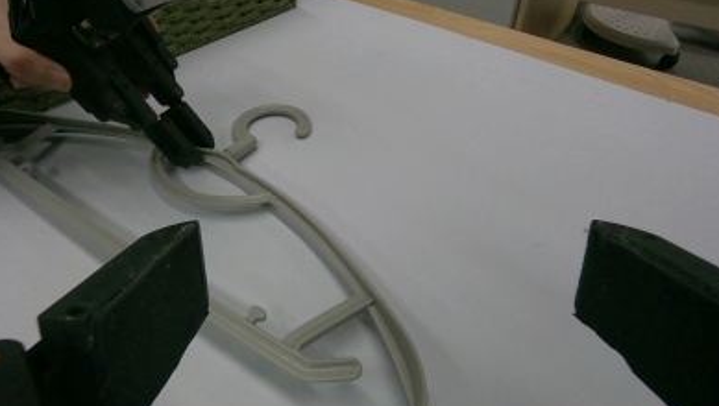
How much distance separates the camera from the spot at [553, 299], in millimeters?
219 mm.

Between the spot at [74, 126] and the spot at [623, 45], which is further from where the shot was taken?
The spot at [623, 45].

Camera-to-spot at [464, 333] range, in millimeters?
207 mm.

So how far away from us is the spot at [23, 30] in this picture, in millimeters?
218 mm.

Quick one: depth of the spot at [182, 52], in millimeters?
431 mm.

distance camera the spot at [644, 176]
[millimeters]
285 mm.

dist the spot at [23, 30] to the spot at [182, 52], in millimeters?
223 mm.

